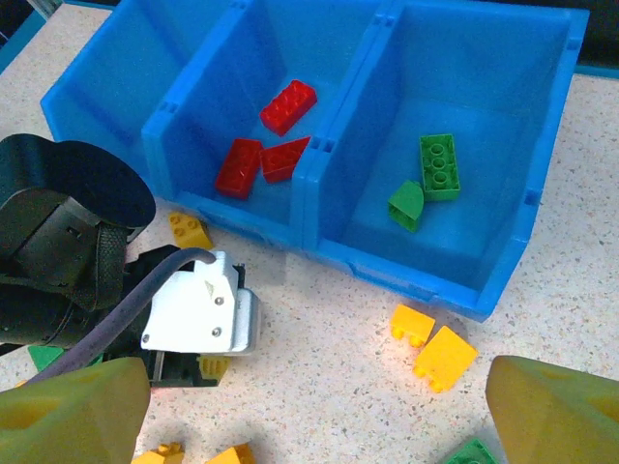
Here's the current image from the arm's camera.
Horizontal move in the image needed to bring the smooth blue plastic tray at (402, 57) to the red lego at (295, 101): left.
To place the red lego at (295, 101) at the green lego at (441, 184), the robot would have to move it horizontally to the right in the image.
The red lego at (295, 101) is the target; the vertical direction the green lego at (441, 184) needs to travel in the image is up.
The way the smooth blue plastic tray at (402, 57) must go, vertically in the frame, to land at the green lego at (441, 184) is down.
